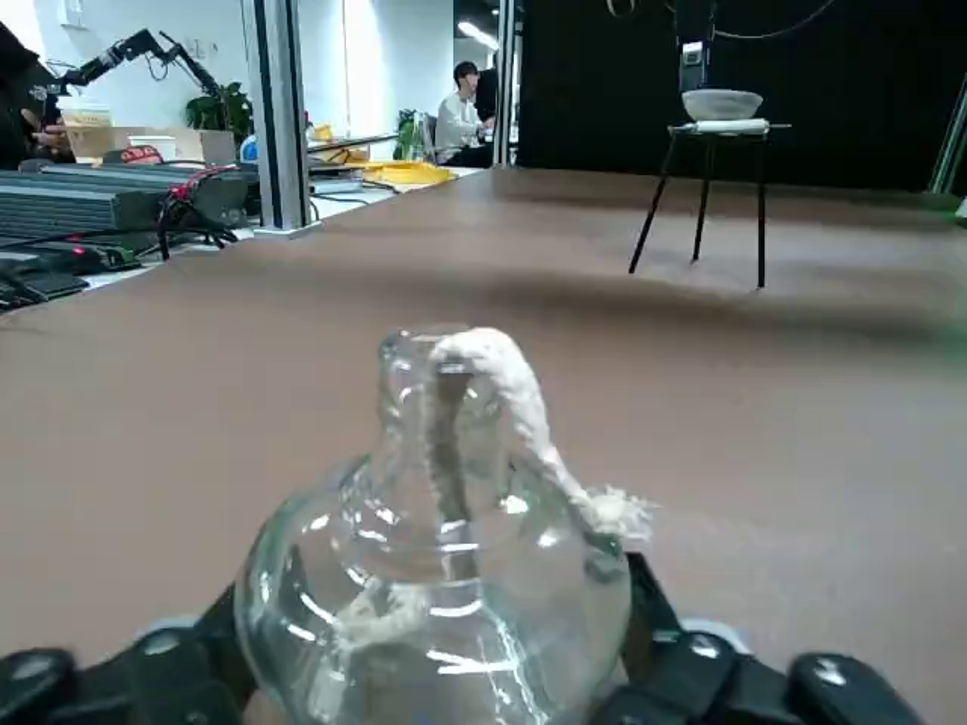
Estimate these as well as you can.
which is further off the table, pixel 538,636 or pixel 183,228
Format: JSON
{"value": "pixel 538,636"}
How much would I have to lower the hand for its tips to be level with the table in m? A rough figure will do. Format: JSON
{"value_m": 0.02}
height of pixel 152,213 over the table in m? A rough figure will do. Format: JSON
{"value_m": 0.03}
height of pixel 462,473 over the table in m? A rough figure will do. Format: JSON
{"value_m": 0.07}
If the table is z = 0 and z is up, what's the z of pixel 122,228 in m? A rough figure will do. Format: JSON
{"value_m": 0.02}
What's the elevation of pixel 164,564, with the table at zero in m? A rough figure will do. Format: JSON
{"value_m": 0.00}
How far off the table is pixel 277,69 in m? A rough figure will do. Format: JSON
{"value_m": 0.16}
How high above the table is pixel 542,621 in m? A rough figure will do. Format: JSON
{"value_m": 0.04}
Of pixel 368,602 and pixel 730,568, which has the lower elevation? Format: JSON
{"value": "pixel 730,568"}
